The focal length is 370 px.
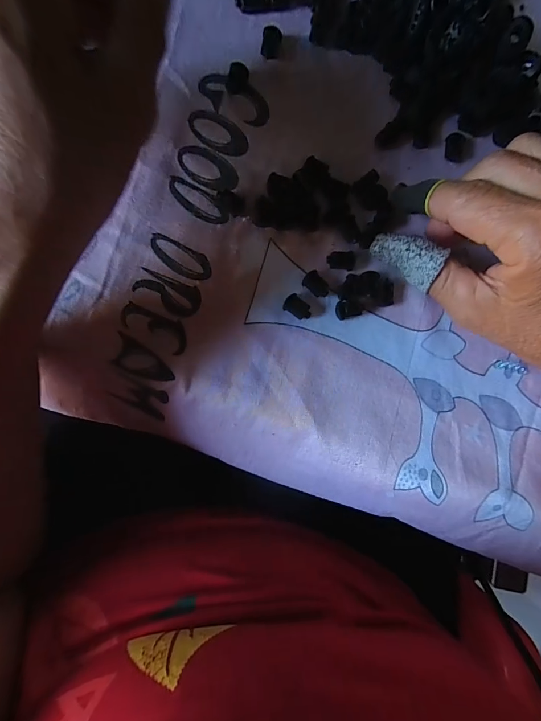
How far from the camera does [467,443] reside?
0.219m

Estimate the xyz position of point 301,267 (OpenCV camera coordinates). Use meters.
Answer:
(0.018, -0.052, 0.210)

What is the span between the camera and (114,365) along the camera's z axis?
0.635 feet

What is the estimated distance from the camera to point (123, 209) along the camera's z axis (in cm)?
19.7

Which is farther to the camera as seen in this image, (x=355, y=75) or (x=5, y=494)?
(x=355, y=75)

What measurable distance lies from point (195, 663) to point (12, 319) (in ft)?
0.484

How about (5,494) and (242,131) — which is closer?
(5,494)

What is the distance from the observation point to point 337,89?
21.7 cm

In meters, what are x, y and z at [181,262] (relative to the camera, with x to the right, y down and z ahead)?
(-0.048, -0.053, 0.200)

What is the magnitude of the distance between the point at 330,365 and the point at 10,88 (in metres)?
0.171

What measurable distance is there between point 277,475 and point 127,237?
16.1cm

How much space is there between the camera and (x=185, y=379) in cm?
19.7

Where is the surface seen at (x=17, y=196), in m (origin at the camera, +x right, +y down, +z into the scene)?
(-0.078, -0.051, 0.115)

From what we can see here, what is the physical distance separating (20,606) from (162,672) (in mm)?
99

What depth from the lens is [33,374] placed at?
0.601 ft

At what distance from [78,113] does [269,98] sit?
0.129 meters

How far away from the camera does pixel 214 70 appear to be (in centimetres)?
20.7

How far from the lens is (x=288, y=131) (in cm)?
21.2

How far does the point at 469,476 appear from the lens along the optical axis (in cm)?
21.6

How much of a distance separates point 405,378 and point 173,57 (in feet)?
0.724
